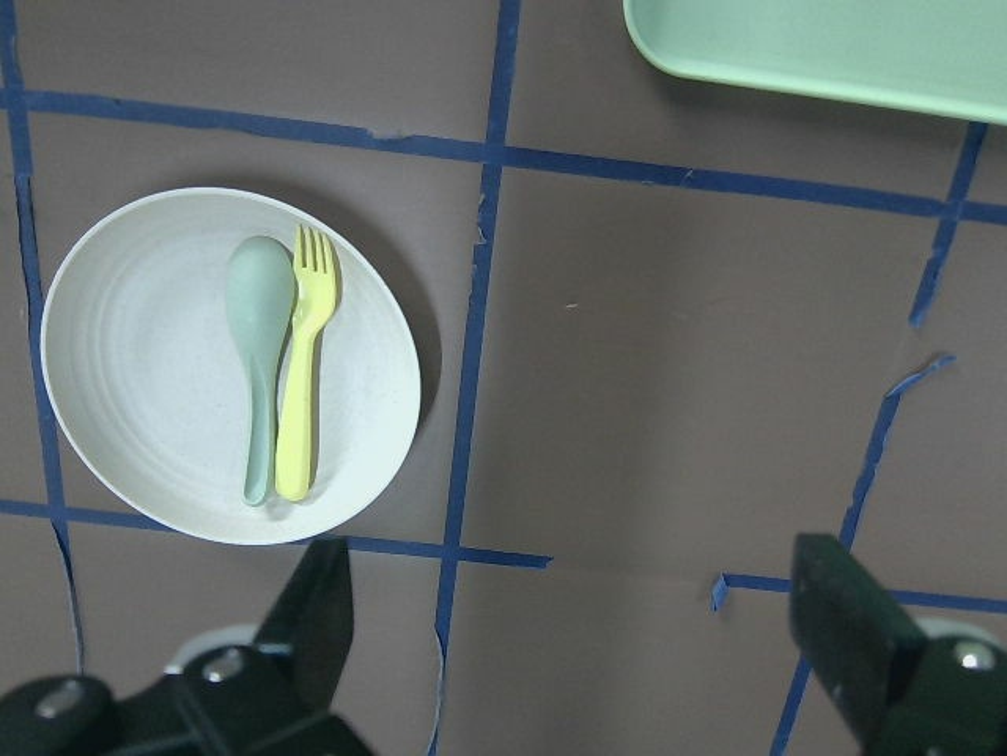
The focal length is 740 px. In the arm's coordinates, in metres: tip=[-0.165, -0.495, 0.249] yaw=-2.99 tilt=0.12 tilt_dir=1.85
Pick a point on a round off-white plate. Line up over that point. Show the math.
Round off-white plate: pixel (145, 378)
Spot straight below the gripper: (539, 296)
Offset right in the image ≈ -0.221 m
Offset up in the image ≈ -0.040 m
Image right, in the arm's axes = (cos(yaw), sin(yaw)) = (cos(-2.99), sin(-2.99)) = (-0.989, -0.151)
Image up, in the arm's axes = (-sin(yaw), cos(yaw)) = (0.151, -0.989)
Move = offset right * image right + offset up * image up = -0.221 * (-0.989, -0.151) + (-0.040) * (0.151, -0.989) = (0.213, 0.073) m
Goal = tip + move = (-0.165, -0.495) + (0.213, 0.073) = (0.048, -0.422) m
Length of the move = sqrt(0.213^2 + 0.073^2) = 0.225 m
Lined up to begin with (within 0.02 m)? 0.225 >= 0.02, so no
